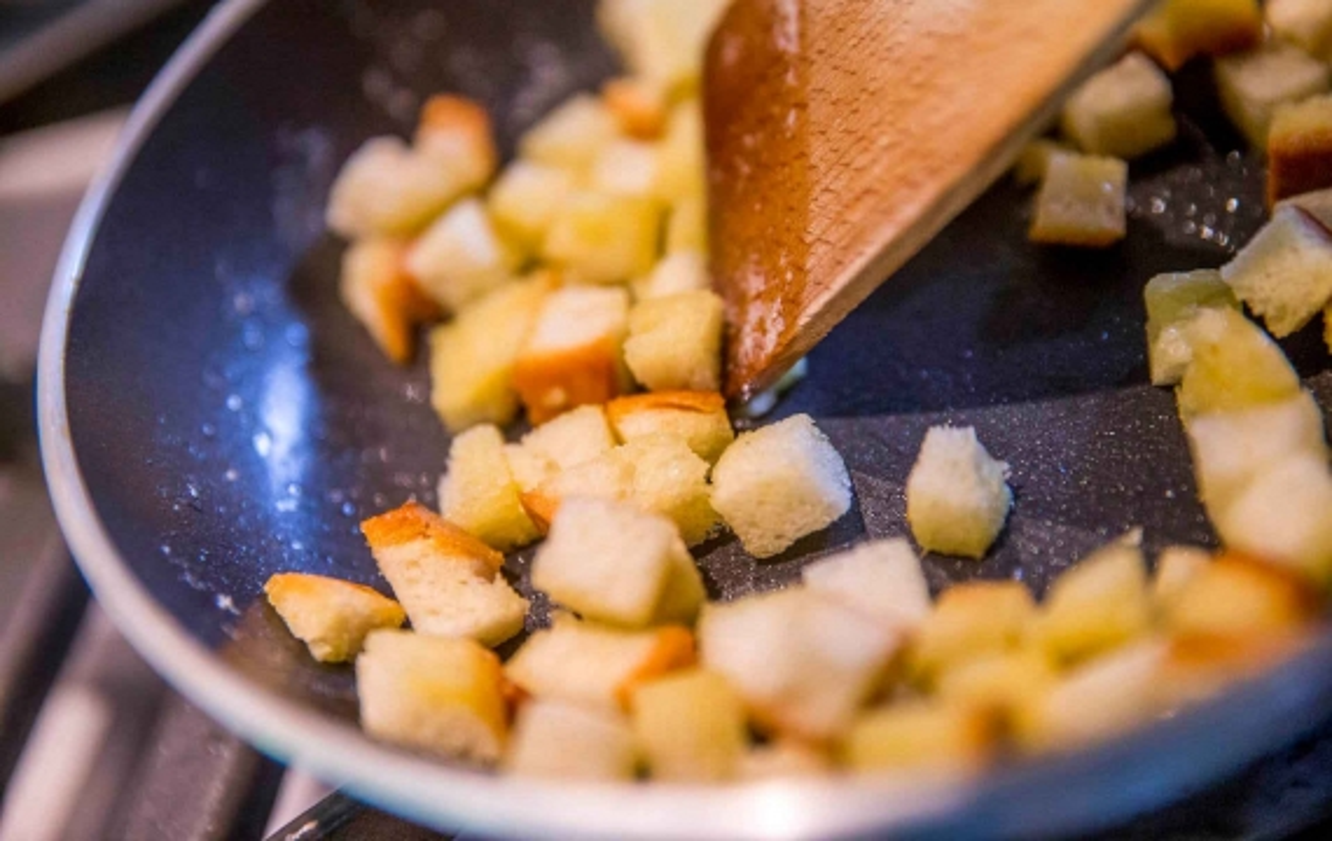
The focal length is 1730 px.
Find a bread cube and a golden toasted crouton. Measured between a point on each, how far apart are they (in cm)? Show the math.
Bread cube: at (795, 659), depth ≈ 15.6 cm
Golden toasted crouton: at (433, 694), depth ≈ 17.0 cm
Offset in the image plane ≈ 3.5 cm
Depth offset = 17.0 − 15.6 = 1.4 cm
Total distance = √(offset in the image plane² + depth offset²) = √(3.5² + 1.4²) = 3.8 cm
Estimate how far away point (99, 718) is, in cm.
21.1
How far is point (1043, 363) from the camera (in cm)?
20.0
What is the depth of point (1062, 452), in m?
0.192
